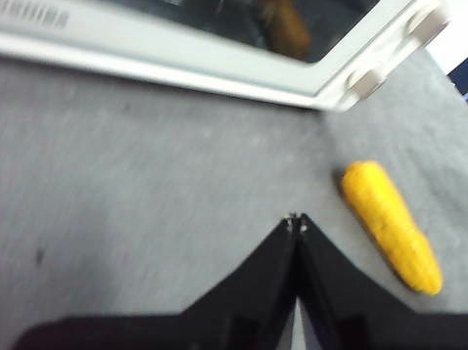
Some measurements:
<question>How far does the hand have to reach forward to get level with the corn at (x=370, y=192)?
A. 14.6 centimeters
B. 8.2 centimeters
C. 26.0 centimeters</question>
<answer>C</answer>
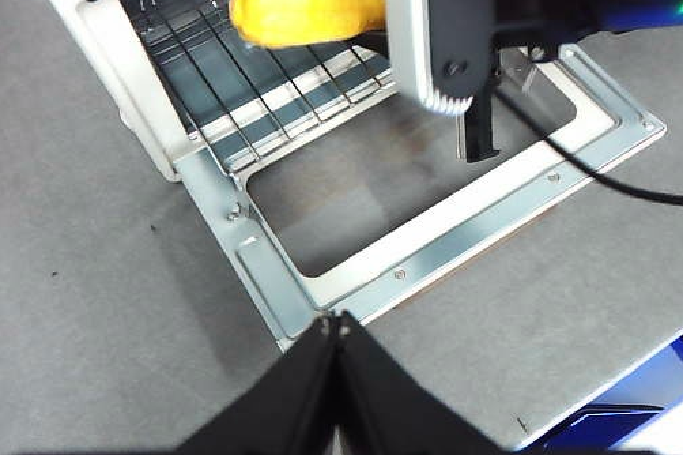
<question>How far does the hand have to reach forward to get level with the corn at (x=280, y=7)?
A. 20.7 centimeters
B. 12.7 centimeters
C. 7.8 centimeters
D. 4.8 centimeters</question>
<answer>B</answer>
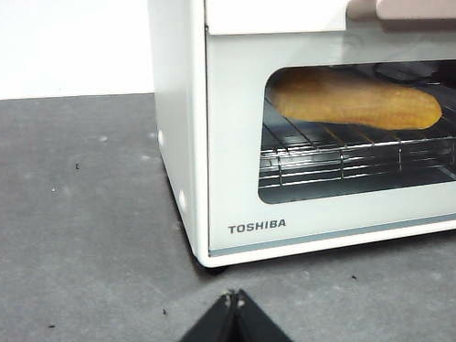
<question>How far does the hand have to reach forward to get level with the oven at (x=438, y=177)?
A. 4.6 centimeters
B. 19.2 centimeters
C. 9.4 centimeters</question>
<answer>B</answer>
